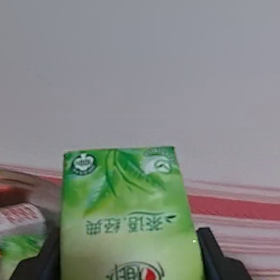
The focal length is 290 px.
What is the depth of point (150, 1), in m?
0.38
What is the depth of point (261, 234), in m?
0.38
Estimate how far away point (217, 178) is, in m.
0.51
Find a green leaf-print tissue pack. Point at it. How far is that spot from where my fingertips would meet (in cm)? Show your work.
Where the fingertips would meet: at (135, 241), depth ≈ 13.1 cm
Green leaf-print tissue pack: at (127, 230), depth ≈ 10.1 cm
Ahead = object depth - fingertip depth = 10.1 - 13.1 = -3.0 cm
Right of the fingertips ≈ -0.3 cm
Down from the fingertips ≈ -1.2 cm
Total distance = sqrt(ahead^2 + right^2 + down^2) = sqrt((-3.0)^2 + (-0.3)^2 + (-1.2)^2) = 3.2 cm
